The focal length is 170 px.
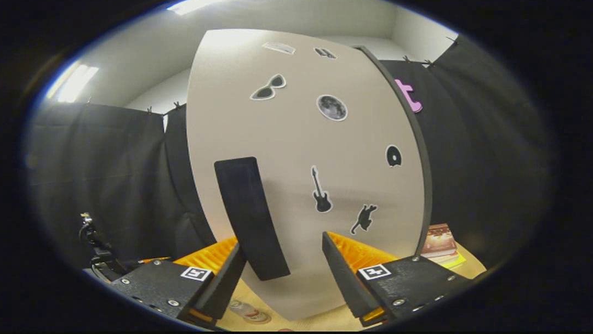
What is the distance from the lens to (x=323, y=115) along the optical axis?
0.169m

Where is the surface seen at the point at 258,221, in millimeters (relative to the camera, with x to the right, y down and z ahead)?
(-28, 45, 115)

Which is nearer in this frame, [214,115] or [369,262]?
[369,262]

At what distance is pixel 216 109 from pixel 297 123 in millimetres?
82

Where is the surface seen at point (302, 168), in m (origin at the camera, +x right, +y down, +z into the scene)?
(0.006, 0.002, 0.156)

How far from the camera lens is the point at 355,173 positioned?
0.172m

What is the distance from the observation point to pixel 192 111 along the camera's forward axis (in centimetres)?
13.1

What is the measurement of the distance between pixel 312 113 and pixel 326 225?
131 millimetres

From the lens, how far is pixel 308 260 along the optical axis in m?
0.147

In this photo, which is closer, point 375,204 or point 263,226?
point 263,226

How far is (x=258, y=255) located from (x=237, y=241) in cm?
2.3

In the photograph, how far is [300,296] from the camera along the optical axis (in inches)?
5.46

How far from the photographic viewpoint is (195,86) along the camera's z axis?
0.133 metres

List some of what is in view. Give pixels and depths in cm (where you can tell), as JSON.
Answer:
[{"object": "bottle", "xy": [247, 311]}, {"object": "dark vertical handle", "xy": [250, 216], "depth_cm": 11.4}]

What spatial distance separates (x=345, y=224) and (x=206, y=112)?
0.628 ft

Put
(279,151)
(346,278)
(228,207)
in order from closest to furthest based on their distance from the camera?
(346,278)
(228,207)
(279,151)

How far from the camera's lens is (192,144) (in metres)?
0.129

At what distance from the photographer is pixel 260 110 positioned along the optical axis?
15.1cm
